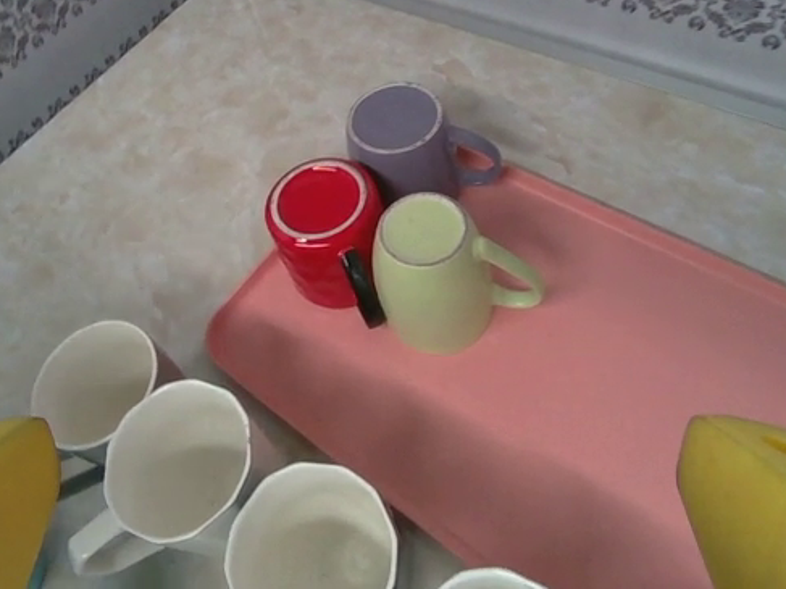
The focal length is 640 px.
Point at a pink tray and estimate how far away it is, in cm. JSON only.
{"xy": [623, 363], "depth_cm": 43.0}
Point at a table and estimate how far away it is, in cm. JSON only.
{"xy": [171, 89], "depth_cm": 69.1}
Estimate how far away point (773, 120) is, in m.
0.528
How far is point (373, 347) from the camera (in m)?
0.471
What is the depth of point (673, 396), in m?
0.412
